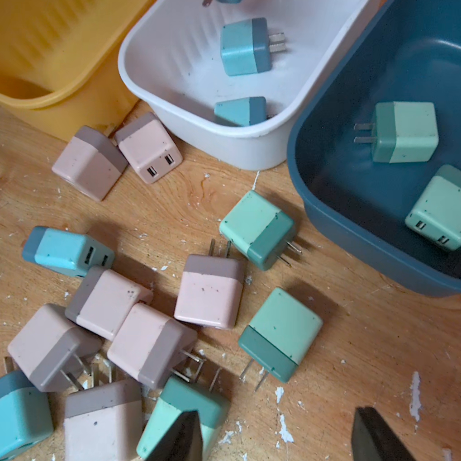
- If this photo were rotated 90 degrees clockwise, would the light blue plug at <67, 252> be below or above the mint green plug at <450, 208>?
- above
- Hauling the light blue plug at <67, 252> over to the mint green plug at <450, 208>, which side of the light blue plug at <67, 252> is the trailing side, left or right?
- left
